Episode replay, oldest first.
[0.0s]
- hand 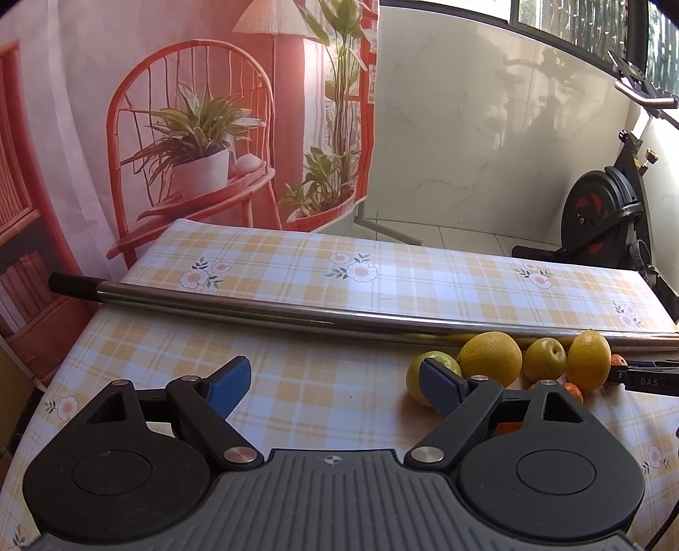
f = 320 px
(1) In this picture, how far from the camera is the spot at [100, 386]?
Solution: 24.7 centimetres.
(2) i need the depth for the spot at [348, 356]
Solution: 29.9 centimetres.
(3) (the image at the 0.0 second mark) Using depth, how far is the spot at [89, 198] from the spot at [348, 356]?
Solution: 49.5 centimetres.
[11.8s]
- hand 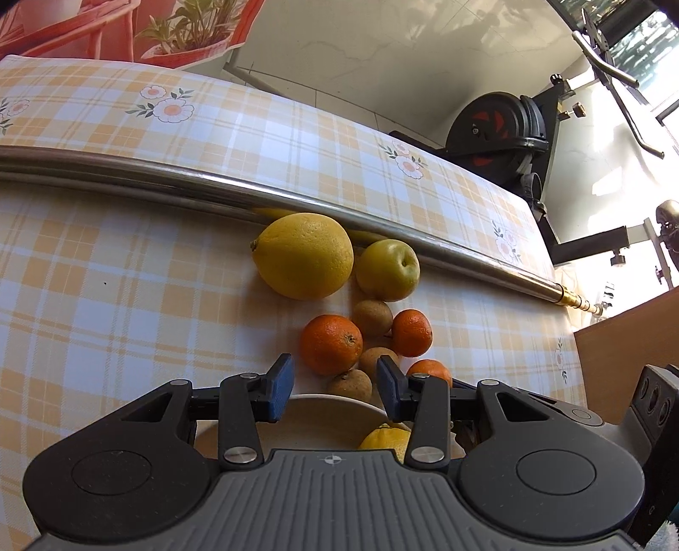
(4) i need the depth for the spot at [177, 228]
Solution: 19.6 centimetres.
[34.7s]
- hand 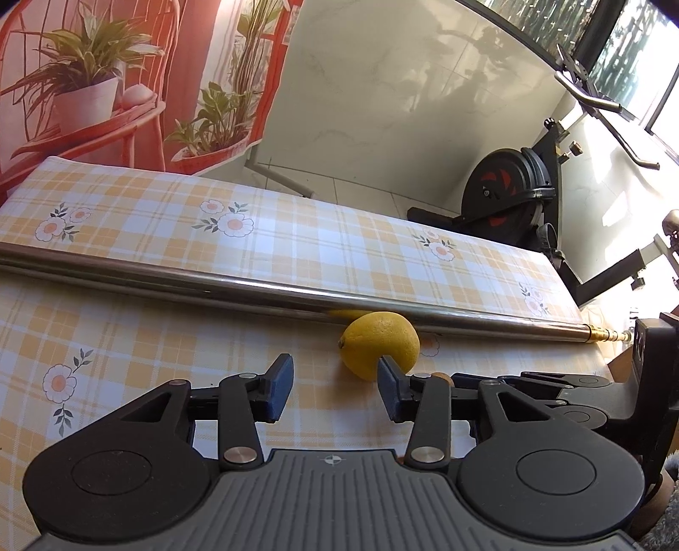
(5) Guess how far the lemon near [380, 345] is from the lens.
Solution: 22.2 centimetres.
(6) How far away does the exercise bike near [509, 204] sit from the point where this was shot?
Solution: 105.7 centimetres.
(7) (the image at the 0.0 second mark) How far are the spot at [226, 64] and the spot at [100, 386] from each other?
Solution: 61.3 centimetres.
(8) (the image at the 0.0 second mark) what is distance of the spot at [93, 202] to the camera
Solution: 41.8 centimetres.
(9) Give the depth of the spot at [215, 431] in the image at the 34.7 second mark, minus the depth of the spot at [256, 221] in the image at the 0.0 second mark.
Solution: -59.9 centimetres.
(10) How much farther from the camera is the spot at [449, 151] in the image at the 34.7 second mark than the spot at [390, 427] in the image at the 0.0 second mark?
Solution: 109.2 centimetres.
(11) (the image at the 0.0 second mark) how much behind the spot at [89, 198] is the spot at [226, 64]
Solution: 9.5 centimetres.
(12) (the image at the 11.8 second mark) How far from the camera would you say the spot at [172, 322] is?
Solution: 17.3 centimetres.
